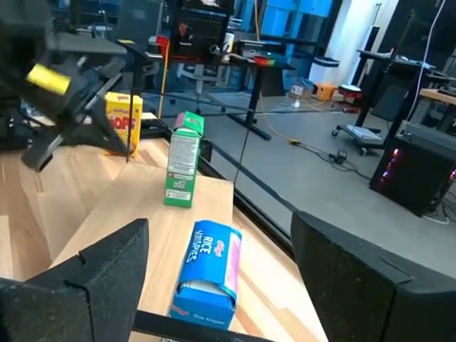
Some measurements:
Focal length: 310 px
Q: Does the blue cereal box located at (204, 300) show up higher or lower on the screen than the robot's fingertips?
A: Lower.
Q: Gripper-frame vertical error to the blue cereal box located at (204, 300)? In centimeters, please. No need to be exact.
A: Down 7 cm.
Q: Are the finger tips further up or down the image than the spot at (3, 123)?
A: Down.
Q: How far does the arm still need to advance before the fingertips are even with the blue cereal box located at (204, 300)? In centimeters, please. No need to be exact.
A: Approx. 4 cm.
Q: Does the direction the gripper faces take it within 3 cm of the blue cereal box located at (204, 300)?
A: no
